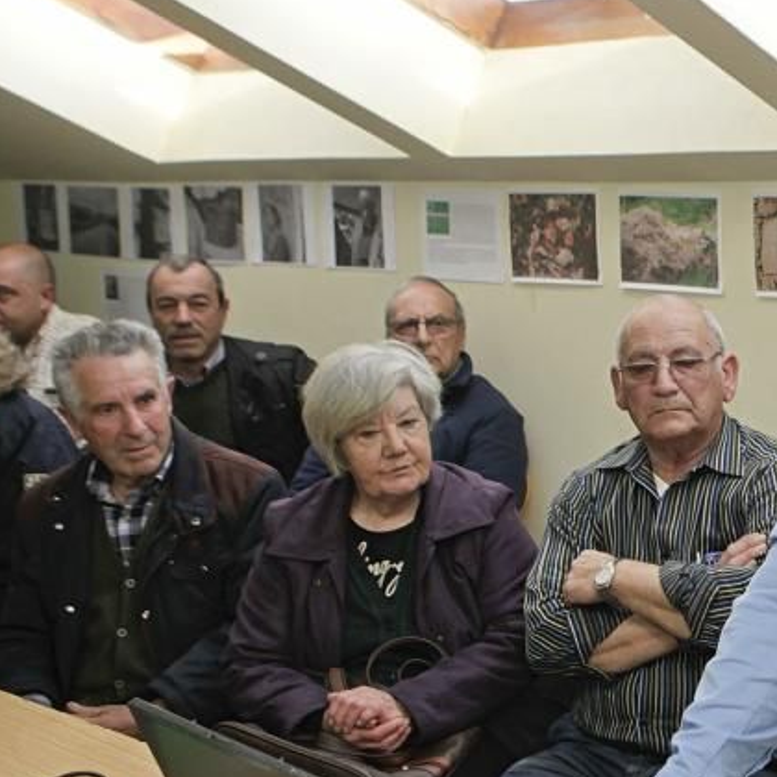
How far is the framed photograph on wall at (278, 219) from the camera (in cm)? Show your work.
Edge pixels: (279, 183), (283, 263)
Real span ≈ 21.4 cm
Apparent span = √((283 - 279)² + (263 - 183)²) = 80 px
Focal length ≈ 1880 px
Depth = focal length × real span / apparent span = 1880 × 21.4 / 80 = 502.9 cm
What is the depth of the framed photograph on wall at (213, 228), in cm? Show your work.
Edge pixels: (215, 184), (215, 262)
Real span ≈ 21.5 cm
Apparent span = 262 - 184 = 78 px
Depth = focal length × real span / apparent span = 1880 × 21.5 / 78 = 518.2 cm
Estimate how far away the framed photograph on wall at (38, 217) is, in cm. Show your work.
Edge pixels: (38, 182), (43, 251)
Real span ≈ 21.6 cm
Apparent span = √((43 - 38)² + (251 - 182)²) = 69 px
Depth = focal length × real span / apparent span = 1880 × 21.6 / 69 = 588.5 cm
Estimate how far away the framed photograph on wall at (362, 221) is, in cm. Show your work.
Edge pixels: (357, 184), (361, 268)
Real span ≈ 21.3 cm
Apparent span = √((361 - 357)² + (268 - 184)²) = 84 px
Depth = focal length × real span / apparent span = 1880 × 21.3 / 84 = 476.7 cm
